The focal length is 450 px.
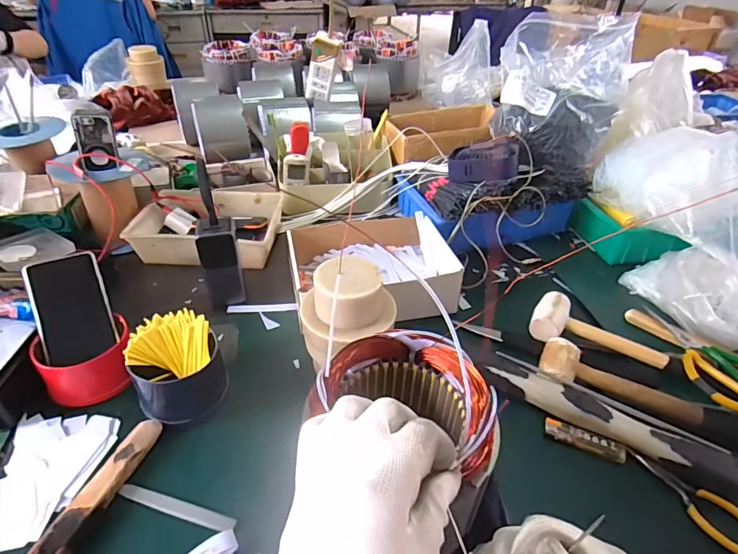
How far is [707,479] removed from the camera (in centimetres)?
46.4

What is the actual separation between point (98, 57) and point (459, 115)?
117.6 cm

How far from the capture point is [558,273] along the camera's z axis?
30.11 inches

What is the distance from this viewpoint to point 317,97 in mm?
1062

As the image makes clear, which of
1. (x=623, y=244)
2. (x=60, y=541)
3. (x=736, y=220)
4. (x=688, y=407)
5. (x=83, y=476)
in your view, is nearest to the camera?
(x=60, y=541)

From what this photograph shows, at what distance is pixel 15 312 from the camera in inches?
23.78

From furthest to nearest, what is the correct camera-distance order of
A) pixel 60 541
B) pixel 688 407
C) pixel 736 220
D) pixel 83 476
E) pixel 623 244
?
pixel 623 244, pixel 736 220, pixel 688 407, pixel 83 476, pixel 60 541

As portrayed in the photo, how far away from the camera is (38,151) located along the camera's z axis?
0.880m

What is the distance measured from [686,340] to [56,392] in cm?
80.6

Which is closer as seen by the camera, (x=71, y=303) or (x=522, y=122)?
(x=71, y=303)

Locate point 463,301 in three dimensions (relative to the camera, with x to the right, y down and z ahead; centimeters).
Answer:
(14.7, 3.8, 69.4)

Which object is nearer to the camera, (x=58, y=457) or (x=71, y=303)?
(x=58, y=457)

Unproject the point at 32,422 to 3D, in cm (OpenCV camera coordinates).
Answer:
(-38.8, 16.7, 51.3)

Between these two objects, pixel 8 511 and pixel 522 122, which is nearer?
pixel 8 511

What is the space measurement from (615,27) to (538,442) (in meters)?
0.703

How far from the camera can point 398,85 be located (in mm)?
1489

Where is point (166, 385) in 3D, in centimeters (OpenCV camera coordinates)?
(-23.0, 12.3, 50.6)

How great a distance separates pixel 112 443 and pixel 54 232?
17.74 inches

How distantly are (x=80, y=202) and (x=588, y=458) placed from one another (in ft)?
2.923

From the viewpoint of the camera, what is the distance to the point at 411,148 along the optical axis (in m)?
0.893

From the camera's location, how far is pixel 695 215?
2.133ft

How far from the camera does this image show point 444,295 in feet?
2.195

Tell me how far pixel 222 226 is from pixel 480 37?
1.091m
